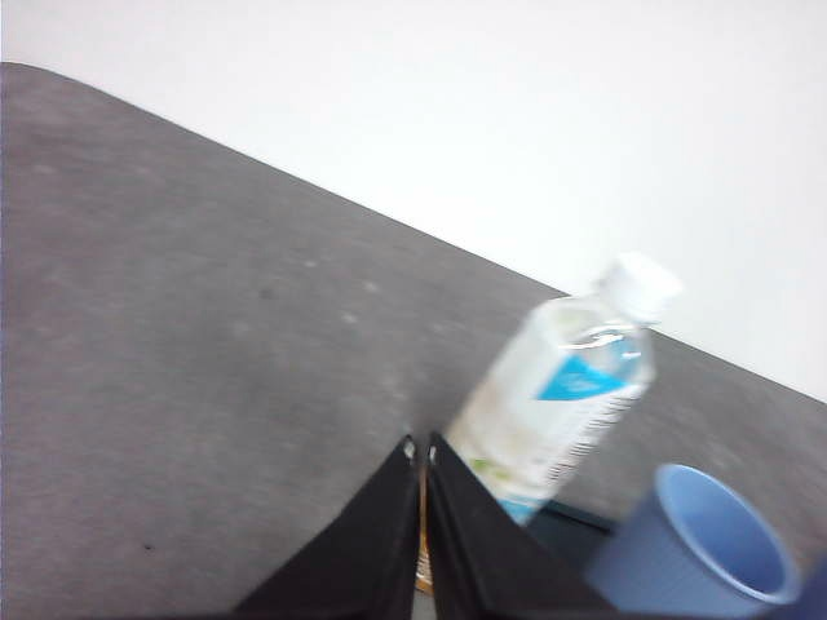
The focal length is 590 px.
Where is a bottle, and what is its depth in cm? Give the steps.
Location: (575, 367)
Edge pixels: (518, 332), (619, 419)
Span in the image = √((619 − 518)² + (419 − 332)²) = 133 px
True span ≈ 6.2 cm
Depth = focal length × true span ÷ span in the image = 590 × 6.2 ÷ 133 = 27.5 cm
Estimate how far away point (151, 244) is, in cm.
47.8
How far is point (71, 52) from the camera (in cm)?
64.0
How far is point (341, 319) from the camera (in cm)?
51.5
